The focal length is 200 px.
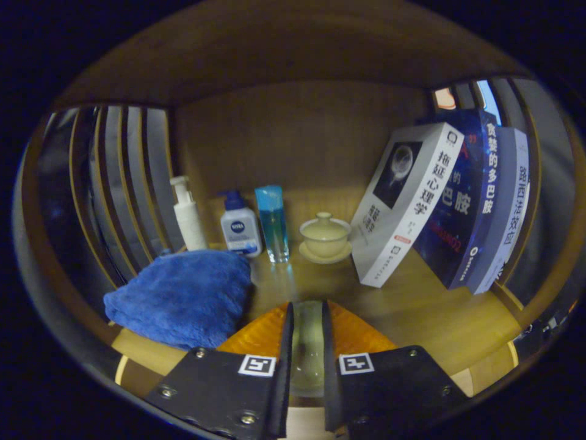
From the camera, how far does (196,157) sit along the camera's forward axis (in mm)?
363

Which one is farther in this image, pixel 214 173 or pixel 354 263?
pixel 214 173

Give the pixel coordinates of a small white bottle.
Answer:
(239,229)

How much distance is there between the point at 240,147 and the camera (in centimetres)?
35.3

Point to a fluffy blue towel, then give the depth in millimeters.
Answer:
(182, 296), 178 millimeters

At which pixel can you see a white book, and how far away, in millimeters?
(403, 201), 207 millimeters

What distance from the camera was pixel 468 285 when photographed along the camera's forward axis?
0.18 meters

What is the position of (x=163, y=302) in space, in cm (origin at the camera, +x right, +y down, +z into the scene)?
(-14.2, 9.8, 16.4)

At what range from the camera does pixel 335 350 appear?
0.07 m

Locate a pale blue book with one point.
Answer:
(510, 208)

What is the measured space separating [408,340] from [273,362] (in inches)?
6.76

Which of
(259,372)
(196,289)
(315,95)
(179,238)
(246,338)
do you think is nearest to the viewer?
(259,372)

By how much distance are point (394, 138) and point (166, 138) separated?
43.9cm

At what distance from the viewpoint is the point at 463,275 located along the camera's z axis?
185mm

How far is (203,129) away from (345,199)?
335mm

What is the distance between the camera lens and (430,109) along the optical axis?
279mm

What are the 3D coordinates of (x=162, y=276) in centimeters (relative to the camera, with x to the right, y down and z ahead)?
(-17.5, 8.1, 21.2)

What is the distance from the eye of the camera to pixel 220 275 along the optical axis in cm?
21.9

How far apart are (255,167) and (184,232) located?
193mm

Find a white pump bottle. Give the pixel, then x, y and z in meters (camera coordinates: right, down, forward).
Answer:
(188,217), at (-0.186, -0.007, 0.320)

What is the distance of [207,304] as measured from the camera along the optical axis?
0.564 feet

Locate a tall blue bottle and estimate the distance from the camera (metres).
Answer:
(273, 223), 0.308 metres

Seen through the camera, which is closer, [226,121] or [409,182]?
[409,182]
